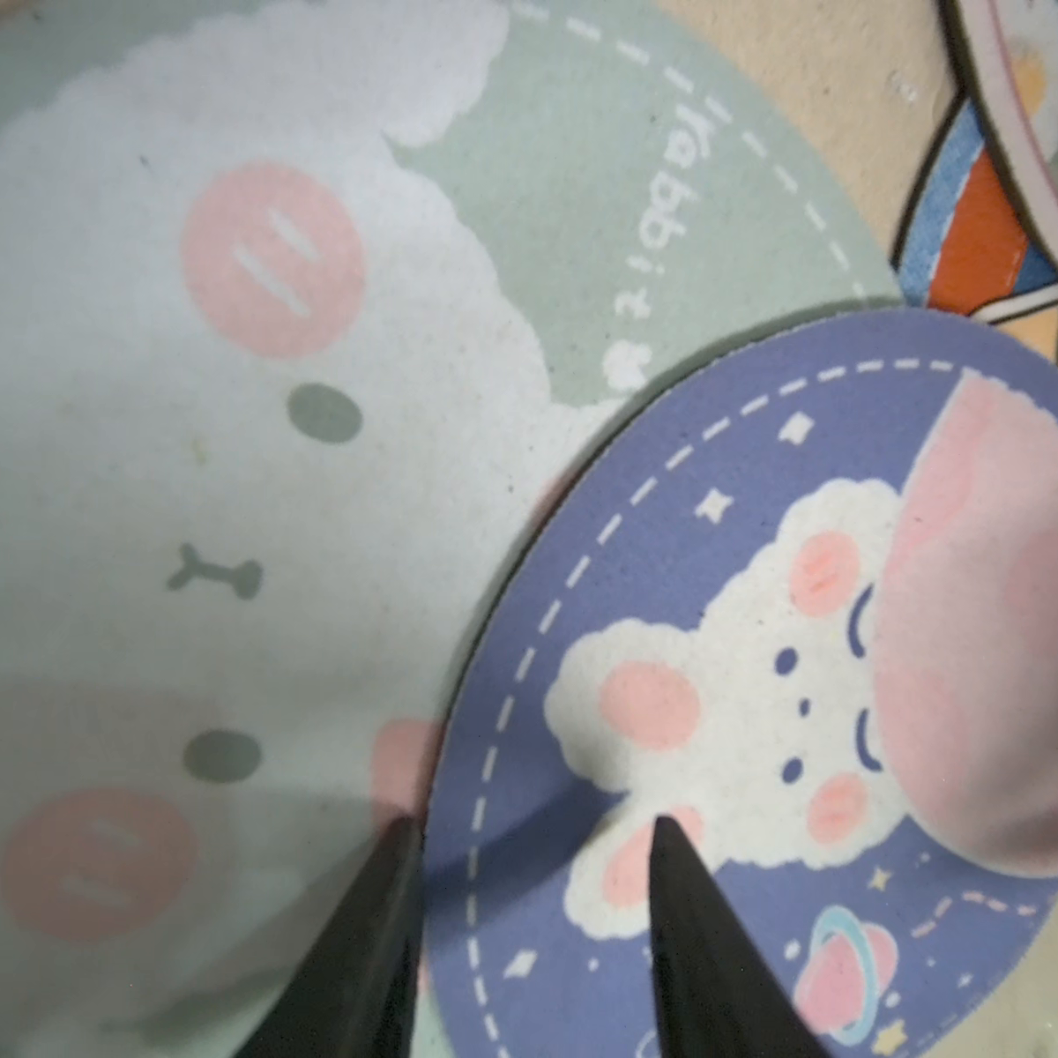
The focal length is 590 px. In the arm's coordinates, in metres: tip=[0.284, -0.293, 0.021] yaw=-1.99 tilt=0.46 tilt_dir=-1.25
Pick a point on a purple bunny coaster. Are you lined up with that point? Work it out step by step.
Purple bunny coaster: at (785, 687)
Going straight down, the gripper lands at: (546, 824)
Gap right in the picture ≈ 0.048 m
Gap up in the picture ≈ 0.016 m
Picture right, in the arm's axes = (cos(yaw), sin(yaw)) = (cos(-1.99), sin(-1.99)) = (-0.407, -0.913)
Picture up, in the arm's axes = (-sin(yaw), cos(yaw)) = (0.913, -0.407)
Move = gap right · picture right + gap up · picture up = 0.048 · (-0.407, -0.913) + 0.016 · (0.913, -0.407) = (-0.005, -0.050) m
Goal = tip + move = (0.284, -0.293) + (-0.005, -0.050) = (0.279, -0.343) m
Distance to move = √((-0.005)² + (-0.050)²) = 0.050 m
Lined up (within 0.02 m)? 0.050 ≥ 0.02, so no
